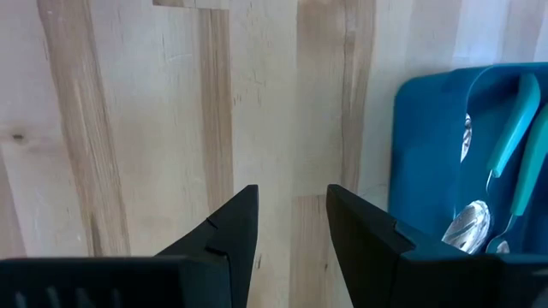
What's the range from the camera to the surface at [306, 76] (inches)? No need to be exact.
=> 8 inches.
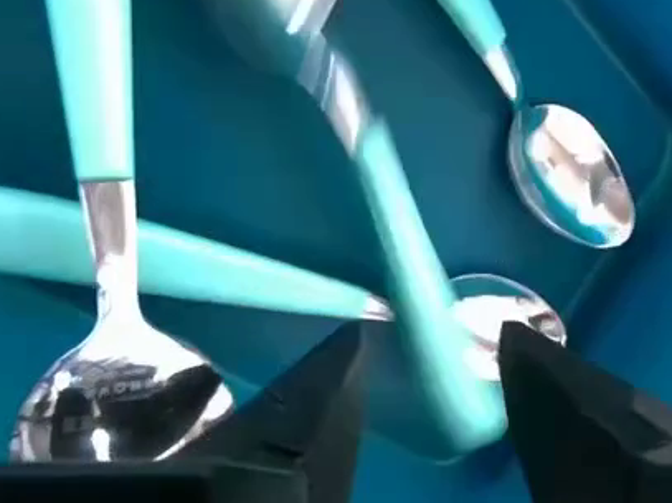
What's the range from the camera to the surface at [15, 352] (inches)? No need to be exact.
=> 6 inches.
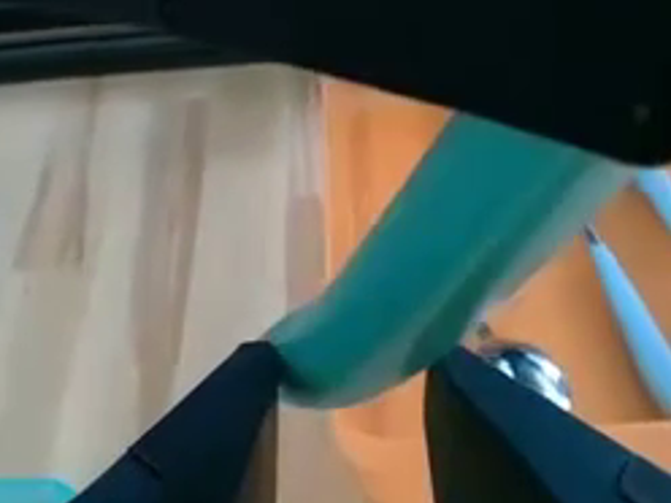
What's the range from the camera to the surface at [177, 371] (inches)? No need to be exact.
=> 15 inches.
